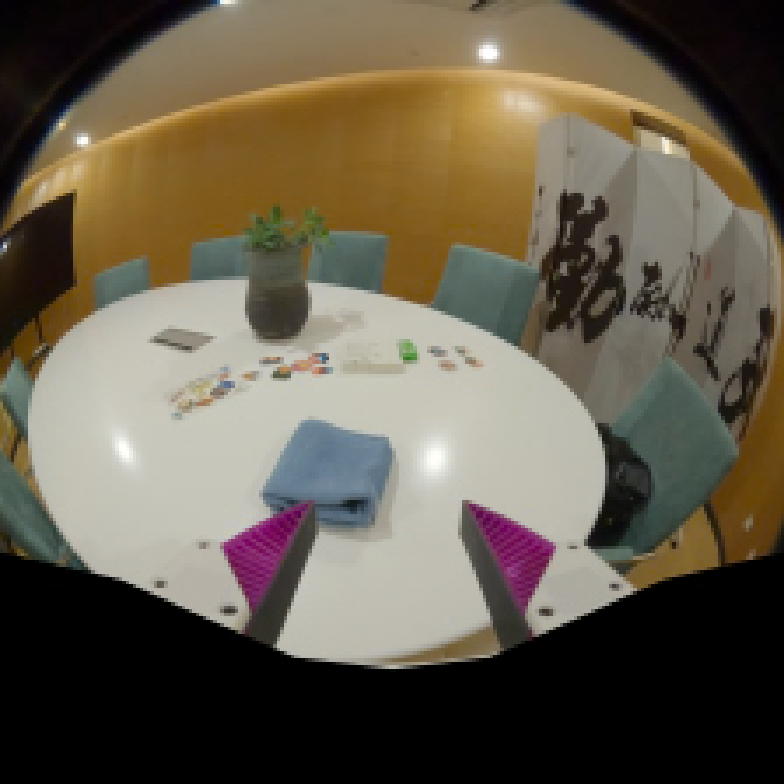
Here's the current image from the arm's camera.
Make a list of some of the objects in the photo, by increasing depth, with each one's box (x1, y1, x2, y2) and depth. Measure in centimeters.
- folded blue towel: [262, 420, 392, 525]; 45.2 cm
- black backpack: [588, 424, 651, 546]; 60.6 cm
- green potted plant: [245, 206, 329, 340]; 77.5 cm
- dark vase: [245, 248, 312, 340]; 78.6 cm
- gray flat box: [150, 329, 214, 350]; 85.2 cm
- teal chair: [434, 245, 539, 346]; 134.3 cm
- teal chair: [189, 234, 245, 280]; 159.0 cm
- teal chair: [308, 231, 388, 294]; 165.7 cm

